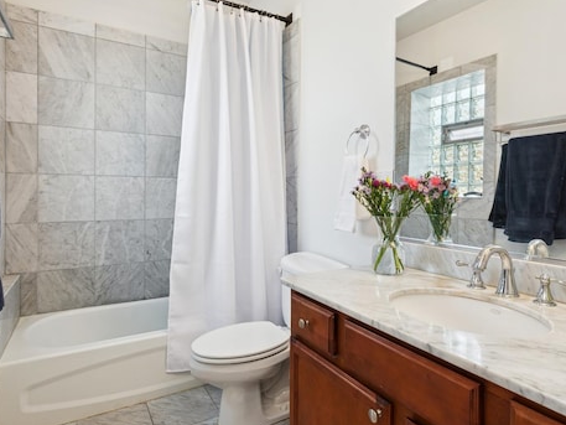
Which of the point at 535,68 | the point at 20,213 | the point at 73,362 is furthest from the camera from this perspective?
the point at 20,213

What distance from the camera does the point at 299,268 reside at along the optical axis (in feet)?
6.46

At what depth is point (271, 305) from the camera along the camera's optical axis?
2301 mm

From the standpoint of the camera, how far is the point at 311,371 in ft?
3.88

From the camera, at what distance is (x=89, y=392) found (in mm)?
1963

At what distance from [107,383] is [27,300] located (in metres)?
0.81

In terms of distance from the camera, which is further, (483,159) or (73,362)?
(73,362)

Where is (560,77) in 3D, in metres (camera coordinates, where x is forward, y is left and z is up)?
(0.98, -0.83, 0.40)

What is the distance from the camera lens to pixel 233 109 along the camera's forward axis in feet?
7.12

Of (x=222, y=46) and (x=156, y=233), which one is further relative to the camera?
(x=156, y=233)

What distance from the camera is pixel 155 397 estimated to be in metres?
2.10

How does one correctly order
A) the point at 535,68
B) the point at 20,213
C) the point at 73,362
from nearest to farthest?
the point at 535,68
the point at 73,362
the point at 20,213

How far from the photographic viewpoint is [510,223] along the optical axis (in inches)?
44.9

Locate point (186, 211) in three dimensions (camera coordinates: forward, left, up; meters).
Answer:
(2.06, 0.53, 0.01)

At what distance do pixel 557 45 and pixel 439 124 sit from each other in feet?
1.49

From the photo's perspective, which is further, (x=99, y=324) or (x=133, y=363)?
(x=99, y=324)

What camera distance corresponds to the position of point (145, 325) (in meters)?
2.58

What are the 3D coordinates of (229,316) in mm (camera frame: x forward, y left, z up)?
(2130, 300, -600)

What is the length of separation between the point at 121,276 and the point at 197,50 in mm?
1594

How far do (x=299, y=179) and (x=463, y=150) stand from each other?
1.16m

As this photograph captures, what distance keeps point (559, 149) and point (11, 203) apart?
276 centimetres

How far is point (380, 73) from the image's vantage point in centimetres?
159

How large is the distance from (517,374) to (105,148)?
2565 millimetres
